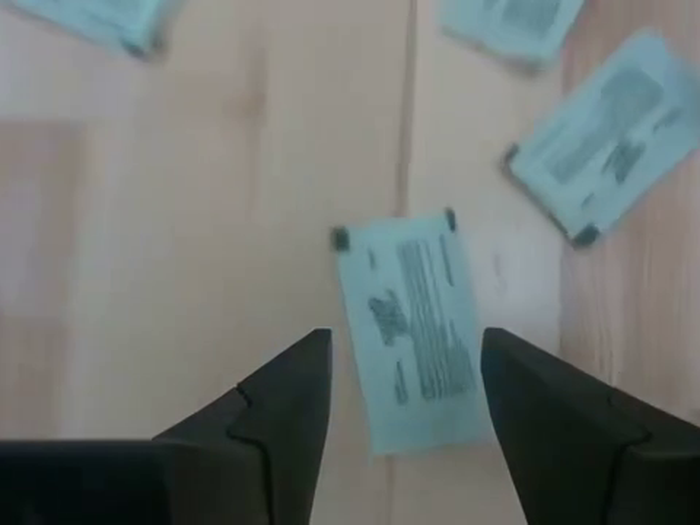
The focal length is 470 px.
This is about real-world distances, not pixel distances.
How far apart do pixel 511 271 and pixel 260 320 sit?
0.071m

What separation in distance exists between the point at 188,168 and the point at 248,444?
0.337ft

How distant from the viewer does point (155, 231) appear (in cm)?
13.8

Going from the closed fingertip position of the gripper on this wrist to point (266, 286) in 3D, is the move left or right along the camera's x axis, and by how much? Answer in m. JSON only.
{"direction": "left", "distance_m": 0.037}

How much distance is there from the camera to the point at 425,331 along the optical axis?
130 millimetres

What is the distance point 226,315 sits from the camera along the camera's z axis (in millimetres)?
134

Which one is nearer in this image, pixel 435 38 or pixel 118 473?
pixel 118 473

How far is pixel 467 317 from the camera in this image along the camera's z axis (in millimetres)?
130

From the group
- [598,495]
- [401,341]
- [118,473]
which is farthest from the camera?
[401,341]

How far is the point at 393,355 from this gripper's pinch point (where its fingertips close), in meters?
0.022

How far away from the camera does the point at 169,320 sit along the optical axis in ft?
0.441

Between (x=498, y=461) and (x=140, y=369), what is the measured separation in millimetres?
101

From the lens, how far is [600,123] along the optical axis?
13.5cm

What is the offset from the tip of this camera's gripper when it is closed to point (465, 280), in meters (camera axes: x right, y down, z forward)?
(0.019, -0.014, 0.023)

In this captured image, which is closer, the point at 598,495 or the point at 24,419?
the point at 598,495

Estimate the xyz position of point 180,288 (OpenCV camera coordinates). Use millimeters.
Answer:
(-48, 7, 135)

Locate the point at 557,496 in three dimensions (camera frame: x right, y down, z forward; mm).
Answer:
(33, 37, 73)

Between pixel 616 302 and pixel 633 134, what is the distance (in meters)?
0.049

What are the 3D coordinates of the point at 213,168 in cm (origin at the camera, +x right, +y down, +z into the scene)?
(-4.0, -2.7, 14.0)

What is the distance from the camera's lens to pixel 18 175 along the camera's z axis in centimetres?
14.3

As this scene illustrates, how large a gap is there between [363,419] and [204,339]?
0.161ft

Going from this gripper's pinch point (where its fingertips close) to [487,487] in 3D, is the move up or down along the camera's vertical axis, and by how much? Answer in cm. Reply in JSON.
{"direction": "down", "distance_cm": 4.0}

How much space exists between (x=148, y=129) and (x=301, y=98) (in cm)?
4.7

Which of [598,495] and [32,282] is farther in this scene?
[32,282]

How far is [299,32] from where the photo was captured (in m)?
0.145

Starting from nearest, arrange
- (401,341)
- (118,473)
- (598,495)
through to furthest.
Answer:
(118,473)
(598,495)
(401,341)

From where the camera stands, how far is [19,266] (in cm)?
13.9
